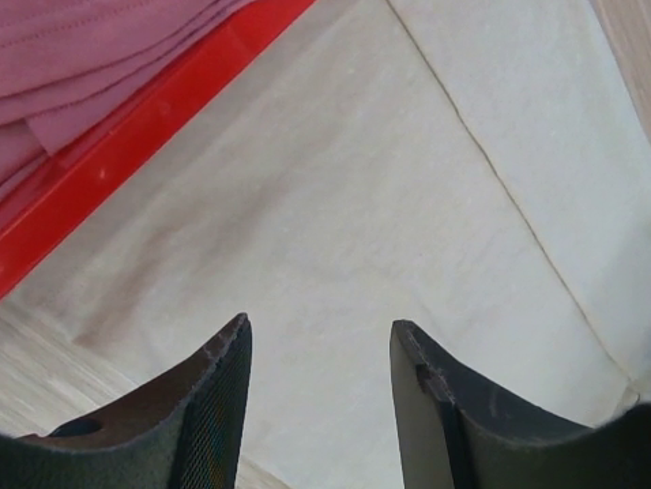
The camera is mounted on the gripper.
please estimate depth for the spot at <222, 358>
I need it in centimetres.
11.4
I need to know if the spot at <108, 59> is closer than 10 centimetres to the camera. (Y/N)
N
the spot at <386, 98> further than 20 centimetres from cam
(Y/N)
Y
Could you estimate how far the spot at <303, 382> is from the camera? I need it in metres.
0.287
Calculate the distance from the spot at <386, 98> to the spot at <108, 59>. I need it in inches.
5.7
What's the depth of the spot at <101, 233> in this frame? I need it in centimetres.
23.1
